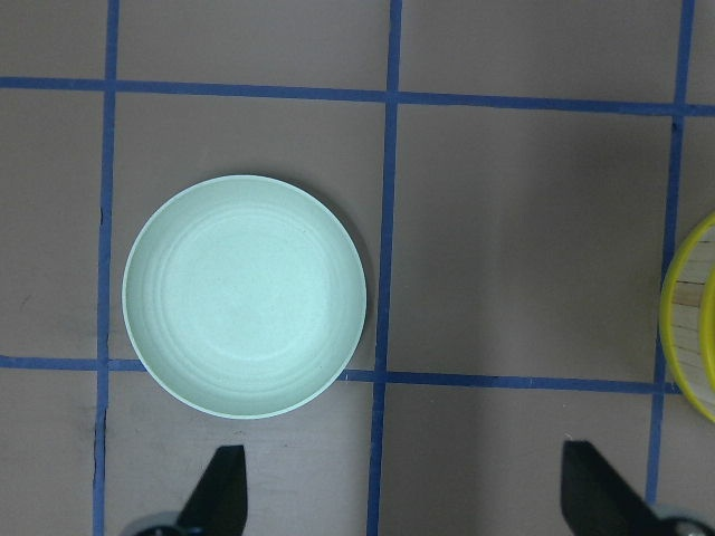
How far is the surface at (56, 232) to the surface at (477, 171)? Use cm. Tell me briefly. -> The distance is about 37.0 centimetres.
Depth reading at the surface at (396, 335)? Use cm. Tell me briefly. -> I'd estimate 45.0 centimetres.
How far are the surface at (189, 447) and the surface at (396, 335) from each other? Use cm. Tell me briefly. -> Around 20.7 centimetres, point to point.
